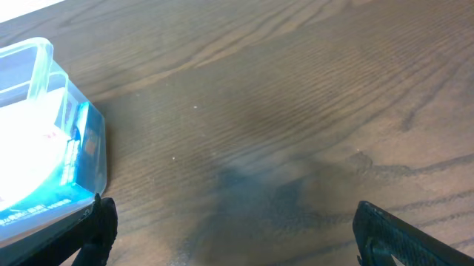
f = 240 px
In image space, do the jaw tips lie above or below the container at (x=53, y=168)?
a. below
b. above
a
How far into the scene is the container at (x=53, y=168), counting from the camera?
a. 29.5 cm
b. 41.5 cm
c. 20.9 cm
c
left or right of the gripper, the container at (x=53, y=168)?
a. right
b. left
b
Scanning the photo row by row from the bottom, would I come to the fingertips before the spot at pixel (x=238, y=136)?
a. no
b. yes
b
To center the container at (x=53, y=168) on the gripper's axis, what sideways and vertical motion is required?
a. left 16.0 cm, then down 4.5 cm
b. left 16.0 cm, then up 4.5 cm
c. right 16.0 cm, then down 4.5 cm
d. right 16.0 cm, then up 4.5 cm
a
